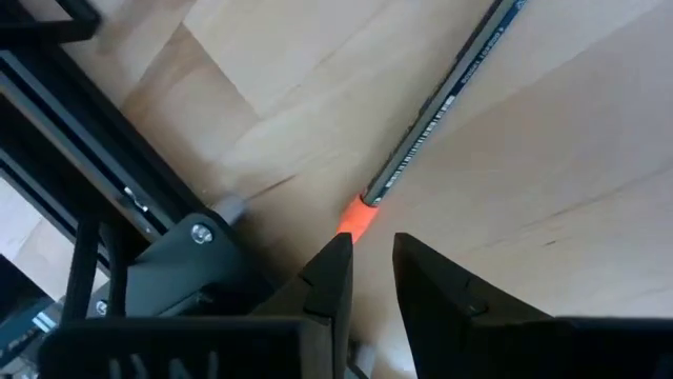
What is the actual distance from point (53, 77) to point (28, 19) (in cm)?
2.8

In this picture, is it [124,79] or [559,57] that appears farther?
[124,79]

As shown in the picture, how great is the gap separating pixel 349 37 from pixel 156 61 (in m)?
0.09

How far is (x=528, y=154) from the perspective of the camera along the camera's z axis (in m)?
0.12

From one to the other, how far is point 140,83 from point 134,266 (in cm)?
8.9

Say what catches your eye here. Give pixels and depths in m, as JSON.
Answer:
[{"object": "dark pencil", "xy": [442, 105], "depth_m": 0.118}]

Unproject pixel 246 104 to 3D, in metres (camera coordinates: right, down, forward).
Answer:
(-0.039, -0.037, 0.141)

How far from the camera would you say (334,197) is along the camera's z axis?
0.489 feet

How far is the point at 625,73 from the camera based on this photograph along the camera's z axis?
0.328 ft

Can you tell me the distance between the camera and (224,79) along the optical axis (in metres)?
0.14

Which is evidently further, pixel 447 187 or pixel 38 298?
pixel 38 298

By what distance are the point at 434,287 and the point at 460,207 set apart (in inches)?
2.87

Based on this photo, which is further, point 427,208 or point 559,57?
point 427,208

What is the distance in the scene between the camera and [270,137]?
0.14 meters

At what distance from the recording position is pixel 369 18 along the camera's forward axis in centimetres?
11.3

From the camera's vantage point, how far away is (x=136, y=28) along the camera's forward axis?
0.458ft

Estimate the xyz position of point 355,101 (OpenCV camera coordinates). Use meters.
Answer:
(0.006, -0.034, 0.127)

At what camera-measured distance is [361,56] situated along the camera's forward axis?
11.9 centimetres
